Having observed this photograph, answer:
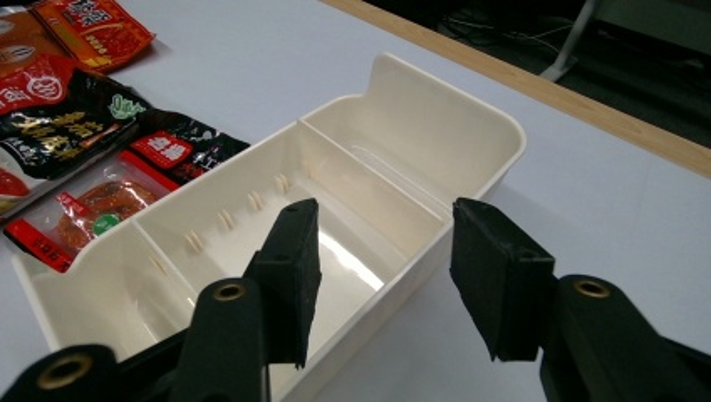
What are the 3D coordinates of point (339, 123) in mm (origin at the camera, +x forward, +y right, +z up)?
(294, -12, 63)

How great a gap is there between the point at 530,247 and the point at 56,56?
448 millimetres

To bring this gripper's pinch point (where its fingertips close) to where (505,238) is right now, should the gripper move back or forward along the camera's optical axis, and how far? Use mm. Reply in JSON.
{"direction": "back", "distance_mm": 35}

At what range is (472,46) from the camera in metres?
1.693

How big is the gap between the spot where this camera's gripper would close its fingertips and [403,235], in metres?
0.131

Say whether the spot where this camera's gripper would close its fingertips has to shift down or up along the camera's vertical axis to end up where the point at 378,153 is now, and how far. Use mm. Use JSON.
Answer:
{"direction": "up", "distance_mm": 47}

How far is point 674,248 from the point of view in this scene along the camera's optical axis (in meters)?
0.270

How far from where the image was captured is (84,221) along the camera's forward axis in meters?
0.242

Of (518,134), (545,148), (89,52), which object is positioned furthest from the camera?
(89,52)

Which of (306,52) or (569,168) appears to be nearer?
(569,168)

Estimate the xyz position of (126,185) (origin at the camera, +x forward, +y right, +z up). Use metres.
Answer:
(0.265, -0.167, 0.012)

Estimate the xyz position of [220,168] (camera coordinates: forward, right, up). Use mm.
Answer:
(233, -86, 21)

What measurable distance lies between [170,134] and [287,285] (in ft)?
0.944

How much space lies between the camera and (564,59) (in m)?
1.503

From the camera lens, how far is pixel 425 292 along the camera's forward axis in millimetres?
241

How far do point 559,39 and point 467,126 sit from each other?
190.9 centimetres

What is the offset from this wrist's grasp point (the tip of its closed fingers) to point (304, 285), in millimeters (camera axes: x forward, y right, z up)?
(-35, -20, -11)

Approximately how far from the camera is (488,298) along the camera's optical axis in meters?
0.079

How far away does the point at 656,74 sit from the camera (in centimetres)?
160.3

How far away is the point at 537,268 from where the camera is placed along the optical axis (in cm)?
7.0

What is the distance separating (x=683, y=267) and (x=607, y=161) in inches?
4.11

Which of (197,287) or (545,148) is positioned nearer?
(197,287)

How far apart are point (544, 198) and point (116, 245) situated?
30.3cm

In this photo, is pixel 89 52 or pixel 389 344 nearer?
pixel 389 344

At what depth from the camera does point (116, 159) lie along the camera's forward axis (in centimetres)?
28.0

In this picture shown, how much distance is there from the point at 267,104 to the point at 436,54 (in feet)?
0.682

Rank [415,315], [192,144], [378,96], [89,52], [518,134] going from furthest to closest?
[89,52] → [192,144] → [378,96] → [415,315] → [518,134]
